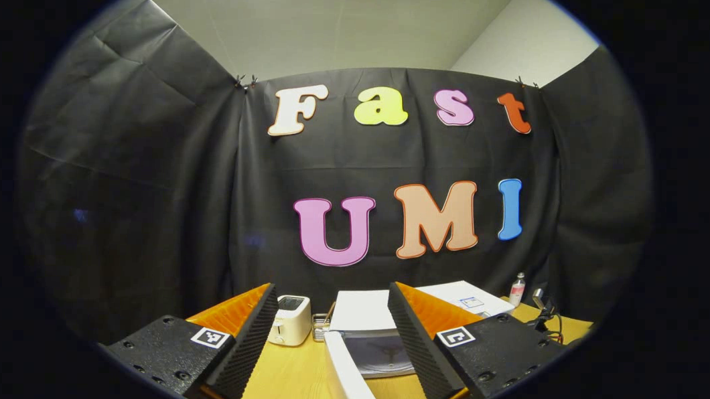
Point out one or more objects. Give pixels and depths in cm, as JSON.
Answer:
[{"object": "microwave", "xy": [374, 329], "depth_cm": 35.4}, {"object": "white toaster", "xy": [291, 319], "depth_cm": 51.8}]

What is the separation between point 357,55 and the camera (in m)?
1.866

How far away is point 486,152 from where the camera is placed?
0.791 m

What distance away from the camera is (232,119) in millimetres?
816

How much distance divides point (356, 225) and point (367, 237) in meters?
0.061

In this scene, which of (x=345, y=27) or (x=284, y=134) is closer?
(x=284, y=134)

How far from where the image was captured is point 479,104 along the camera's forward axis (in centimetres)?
84.4

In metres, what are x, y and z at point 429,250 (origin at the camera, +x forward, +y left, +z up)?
(0.743, -0.277, -0.216)

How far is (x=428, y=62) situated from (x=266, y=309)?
108.49 inches

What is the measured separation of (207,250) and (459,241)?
3.107 ft

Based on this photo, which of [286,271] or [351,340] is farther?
[286,271]

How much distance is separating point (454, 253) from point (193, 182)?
1001mm

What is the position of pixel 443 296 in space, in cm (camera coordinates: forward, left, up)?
(49.0, -24.4, -29.9)

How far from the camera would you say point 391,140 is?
32.49 inches

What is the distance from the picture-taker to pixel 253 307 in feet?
0.345

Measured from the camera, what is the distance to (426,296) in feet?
0.411

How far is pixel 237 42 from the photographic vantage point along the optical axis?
139.4 cm

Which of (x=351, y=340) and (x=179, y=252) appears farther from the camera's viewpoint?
(x=179, y=252)
